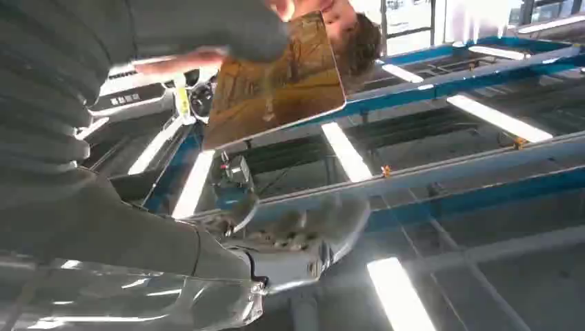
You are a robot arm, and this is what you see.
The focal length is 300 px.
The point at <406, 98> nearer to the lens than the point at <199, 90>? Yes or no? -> no
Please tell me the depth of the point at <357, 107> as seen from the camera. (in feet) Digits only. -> 14.8
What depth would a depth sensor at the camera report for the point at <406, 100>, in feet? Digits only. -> 14.5
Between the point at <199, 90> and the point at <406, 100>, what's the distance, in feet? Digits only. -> 11.2
